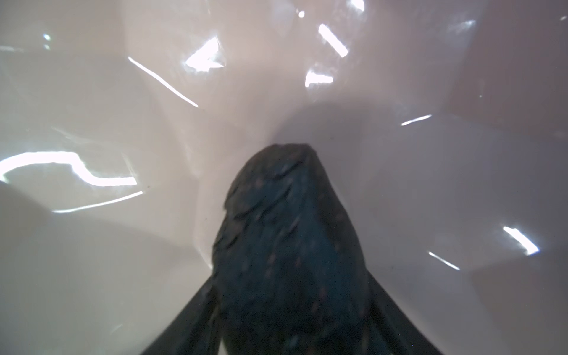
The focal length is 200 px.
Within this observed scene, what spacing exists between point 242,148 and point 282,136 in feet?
0.060

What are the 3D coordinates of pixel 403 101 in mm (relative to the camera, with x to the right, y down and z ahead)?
(51, -28, 83)

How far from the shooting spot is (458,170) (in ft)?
0.291

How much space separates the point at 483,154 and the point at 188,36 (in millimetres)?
132

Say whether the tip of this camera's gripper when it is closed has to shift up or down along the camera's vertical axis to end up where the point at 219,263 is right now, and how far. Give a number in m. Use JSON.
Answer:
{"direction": "up", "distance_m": 0.021}

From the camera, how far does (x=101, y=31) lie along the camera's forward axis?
0.243ft

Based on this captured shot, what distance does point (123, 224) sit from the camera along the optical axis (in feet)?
0.303

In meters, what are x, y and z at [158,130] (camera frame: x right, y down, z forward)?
(-0.053, -0.017, 0.085)

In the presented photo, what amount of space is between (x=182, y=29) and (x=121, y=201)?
74mm

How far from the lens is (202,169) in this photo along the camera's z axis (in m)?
0.090

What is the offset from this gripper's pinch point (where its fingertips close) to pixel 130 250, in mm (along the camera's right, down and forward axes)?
(-77, -17, 1)

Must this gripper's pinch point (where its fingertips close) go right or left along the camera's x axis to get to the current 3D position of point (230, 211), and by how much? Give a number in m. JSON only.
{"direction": "left", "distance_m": 0.024}

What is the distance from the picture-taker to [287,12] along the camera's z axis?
0.077 metres

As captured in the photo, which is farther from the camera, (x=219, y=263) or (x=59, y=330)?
(x=59, y=330)

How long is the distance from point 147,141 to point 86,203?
0.127ft

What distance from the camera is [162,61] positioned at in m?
0.078

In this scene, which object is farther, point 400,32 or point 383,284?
point 383,284

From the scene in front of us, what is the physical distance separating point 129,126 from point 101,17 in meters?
0.037

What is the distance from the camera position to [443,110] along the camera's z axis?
0.273 ft

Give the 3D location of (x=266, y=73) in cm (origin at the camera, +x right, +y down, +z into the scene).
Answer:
(-0.6, -3.9, 8.3)

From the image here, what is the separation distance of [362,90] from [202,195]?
83 mm

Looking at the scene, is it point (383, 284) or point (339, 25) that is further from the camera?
point (383, 284)

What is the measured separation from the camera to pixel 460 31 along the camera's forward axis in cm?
7.6

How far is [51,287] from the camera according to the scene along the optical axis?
9.4 cm

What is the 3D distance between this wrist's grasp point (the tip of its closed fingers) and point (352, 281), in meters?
0.041
